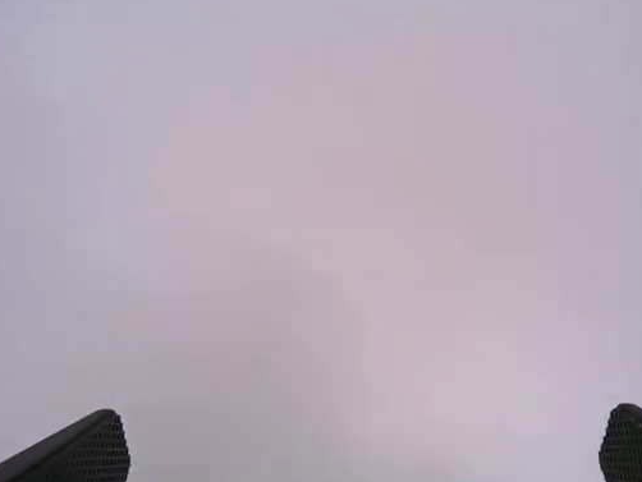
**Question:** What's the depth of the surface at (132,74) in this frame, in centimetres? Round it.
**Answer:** 25 cm

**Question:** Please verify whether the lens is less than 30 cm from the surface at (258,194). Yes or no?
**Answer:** Yes

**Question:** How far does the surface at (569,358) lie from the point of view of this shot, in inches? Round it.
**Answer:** 7 in

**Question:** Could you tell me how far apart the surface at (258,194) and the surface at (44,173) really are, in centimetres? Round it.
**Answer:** 9 cm

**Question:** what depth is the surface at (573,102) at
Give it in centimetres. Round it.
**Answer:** 22 cm

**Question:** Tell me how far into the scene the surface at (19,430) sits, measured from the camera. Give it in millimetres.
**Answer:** 173 mm

